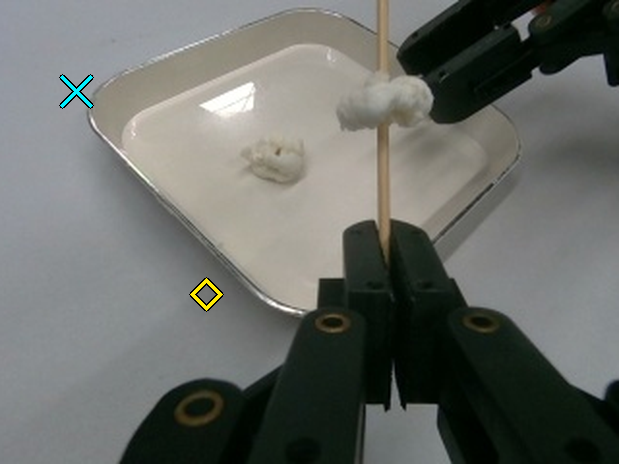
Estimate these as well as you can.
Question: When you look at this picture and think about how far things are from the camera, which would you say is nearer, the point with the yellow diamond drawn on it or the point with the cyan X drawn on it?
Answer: the point with the yellow diamond drawn on it

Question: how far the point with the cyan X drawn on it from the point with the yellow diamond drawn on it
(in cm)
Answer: 13.1 cm

